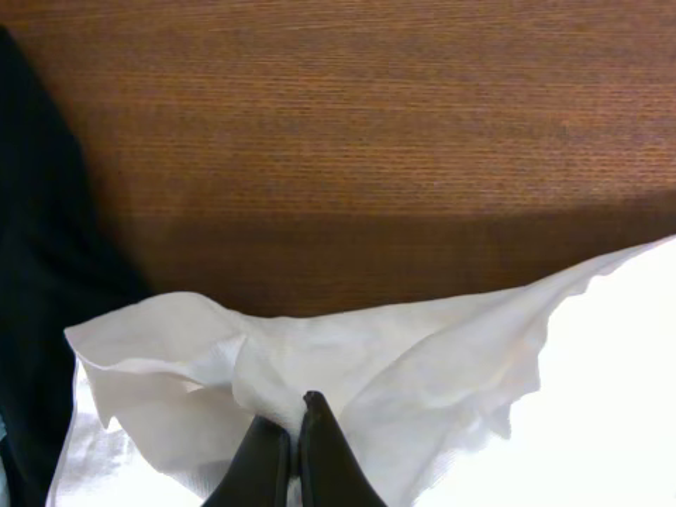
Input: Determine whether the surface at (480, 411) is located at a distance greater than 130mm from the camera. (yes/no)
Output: Yes
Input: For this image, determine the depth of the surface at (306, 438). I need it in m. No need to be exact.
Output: 0.07m
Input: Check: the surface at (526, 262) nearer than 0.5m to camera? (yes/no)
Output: Yes
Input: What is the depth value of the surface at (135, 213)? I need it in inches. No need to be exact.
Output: 8in
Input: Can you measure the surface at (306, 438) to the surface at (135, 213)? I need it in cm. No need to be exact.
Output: 18cm
